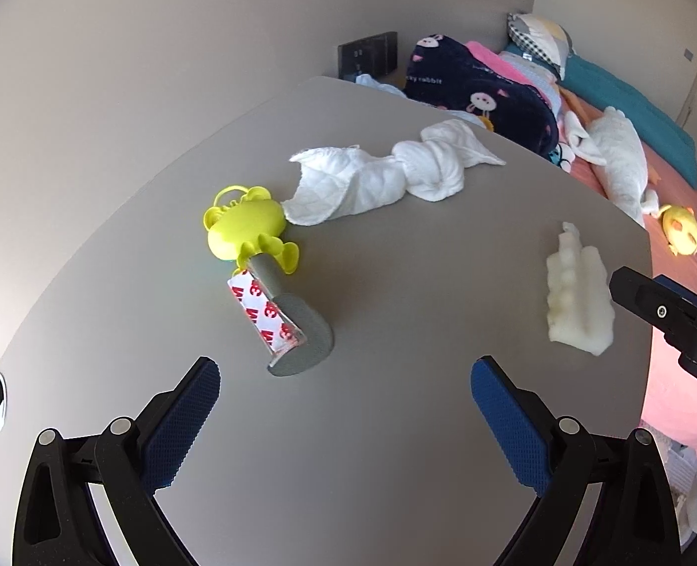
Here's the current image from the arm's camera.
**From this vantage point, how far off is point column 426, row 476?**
Maybe 0.138 m.

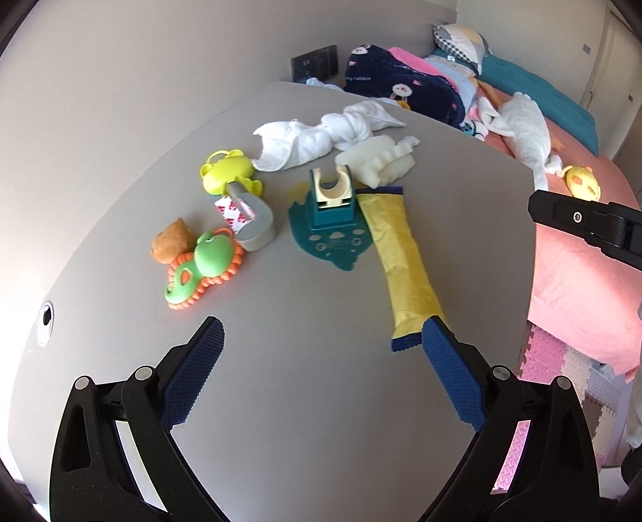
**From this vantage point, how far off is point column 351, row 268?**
Maybe 0.206 m.

